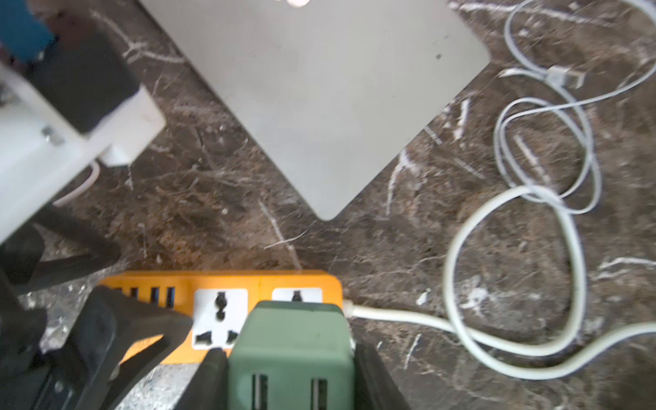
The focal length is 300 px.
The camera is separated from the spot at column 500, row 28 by 0.309 m.
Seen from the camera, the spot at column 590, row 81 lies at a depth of 0.329 m.
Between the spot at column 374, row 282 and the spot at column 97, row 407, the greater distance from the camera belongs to the spot at column 374, row 282.
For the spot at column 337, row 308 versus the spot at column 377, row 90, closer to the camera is the spot at column 337, row 308.
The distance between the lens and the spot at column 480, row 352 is 0.247 m.
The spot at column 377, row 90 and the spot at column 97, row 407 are 0.252 m apart.
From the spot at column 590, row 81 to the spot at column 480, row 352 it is 0.276 m.
